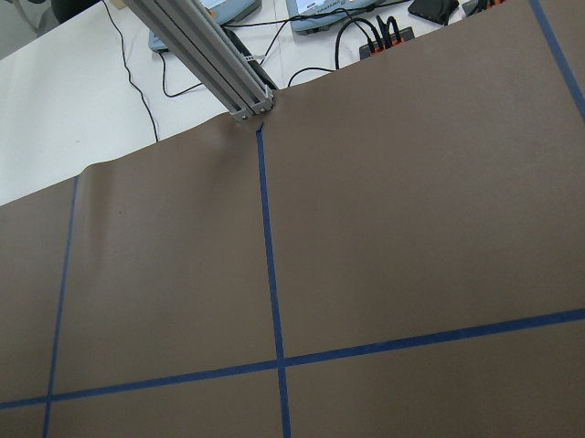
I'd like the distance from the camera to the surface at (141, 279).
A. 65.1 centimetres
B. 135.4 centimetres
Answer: A
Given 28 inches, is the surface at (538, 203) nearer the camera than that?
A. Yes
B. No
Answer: A
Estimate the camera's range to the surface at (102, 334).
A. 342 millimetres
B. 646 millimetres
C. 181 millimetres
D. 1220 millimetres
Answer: B
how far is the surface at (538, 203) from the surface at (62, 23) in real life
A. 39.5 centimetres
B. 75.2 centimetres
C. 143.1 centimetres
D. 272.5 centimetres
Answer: C
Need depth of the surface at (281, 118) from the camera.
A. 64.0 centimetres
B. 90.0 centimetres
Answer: A
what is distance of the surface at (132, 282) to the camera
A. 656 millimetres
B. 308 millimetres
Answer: A
